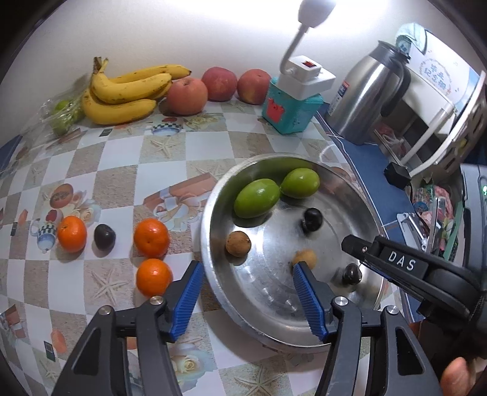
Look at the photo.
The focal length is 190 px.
> With pixel columns counted from the left edge, is the orange near 154,274's column minus the centre column negative or positive?
negative
> If the orange near 154,274 were slid sideways to the nearer side edge of the photo, which edge would it reach, right or left?
left
> Scanning sideways across the image, starting from which edge, left or right, would the small dark fruit near 103,235 turn up sooner?
left
> Would the left-right distance between the small brown round fruit near 237,245 and the small dark fruit near 103,235 start shrinking if the small brown round fruit near 237,245 rolled toward the left of the picture?
yes
